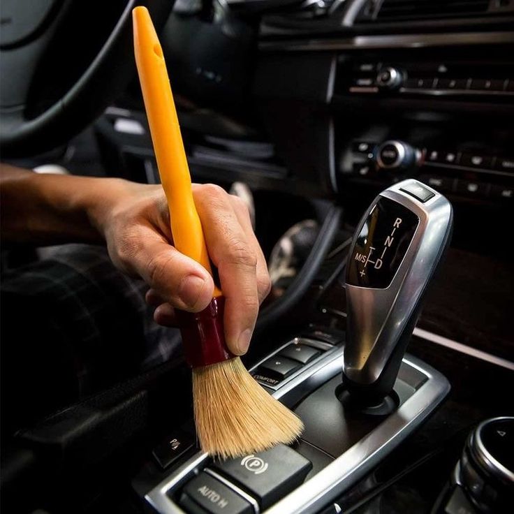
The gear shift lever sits 46 cm from the camera.
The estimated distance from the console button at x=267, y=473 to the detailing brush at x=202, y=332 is 8 cm.
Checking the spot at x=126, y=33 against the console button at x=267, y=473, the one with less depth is the console button at x=267, y=473.
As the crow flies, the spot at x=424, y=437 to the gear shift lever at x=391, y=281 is 11 cm.
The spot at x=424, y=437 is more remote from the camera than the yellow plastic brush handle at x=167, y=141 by 8 cm.
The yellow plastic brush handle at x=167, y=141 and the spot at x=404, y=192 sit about 13 cm from each other.
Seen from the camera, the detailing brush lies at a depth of 44 cm.
